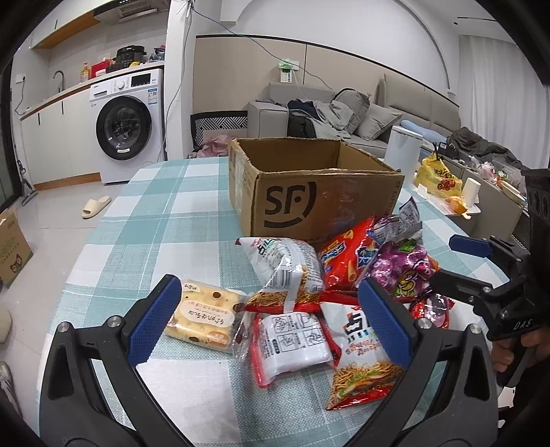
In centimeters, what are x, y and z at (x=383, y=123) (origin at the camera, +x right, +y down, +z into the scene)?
(99.3, -80.1, 152.3)

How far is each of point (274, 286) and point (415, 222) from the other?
20.3cm

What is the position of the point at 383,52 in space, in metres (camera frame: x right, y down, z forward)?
(1.345, -1.921, 1.644)

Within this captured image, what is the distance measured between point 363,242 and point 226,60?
204.6 centimetres

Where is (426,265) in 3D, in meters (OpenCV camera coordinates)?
(0.148, 0.046, 0.155)

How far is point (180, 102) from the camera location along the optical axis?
1.25m

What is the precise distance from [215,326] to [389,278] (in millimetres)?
152

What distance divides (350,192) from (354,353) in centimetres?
16.7

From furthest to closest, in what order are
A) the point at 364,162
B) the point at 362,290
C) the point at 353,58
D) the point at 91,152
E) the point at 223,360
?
1. the point at 353,58
2. the point at 91,152
3. the point at 364,162
4. the point at 223,360
5. the point at 362,290

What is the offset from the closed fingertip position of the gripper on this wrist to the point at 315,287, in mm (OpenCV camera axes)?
(39, 25, 38)

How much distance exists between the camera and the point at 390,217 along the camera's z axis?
0.24m

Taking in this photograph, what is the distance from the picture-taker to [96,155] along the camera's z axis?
3.986ft

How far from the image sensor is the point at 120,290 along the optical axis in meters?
0.18

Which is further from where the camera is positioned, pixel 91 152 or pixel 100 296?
pixel 91 152

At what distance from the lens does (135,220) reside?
0.946 feet

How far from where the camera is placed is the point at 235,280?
215 mm

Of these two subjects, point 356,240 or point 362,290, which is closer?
point 362,290

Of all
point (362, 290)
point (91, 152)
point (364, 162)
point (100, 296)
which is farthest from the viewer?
point (91, 152)

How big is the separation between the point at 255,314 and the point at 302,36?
230.4 centimetres

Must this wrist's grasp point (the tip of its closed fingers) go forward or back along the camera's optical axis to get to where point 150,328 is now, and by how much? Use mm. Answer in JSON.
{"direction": "back", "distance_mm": 62}

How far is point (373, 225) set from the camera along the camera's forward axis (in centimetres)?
19.8

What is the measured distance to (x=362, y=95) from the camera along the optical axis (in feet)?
4.62

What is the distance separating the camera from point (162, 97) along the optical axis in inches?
46.81

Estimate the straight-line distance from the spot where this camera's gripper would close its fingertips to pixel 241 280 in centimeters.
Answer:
9.5

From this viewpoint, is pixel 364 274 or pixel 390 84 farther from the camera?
pixel 390 84

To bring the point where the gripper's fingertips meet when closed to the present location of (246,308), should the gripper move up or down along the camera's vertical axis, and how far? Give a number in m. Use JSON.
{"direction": "down", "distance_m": 0.041}

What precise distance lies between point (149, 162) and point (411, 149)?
1617 millimetres
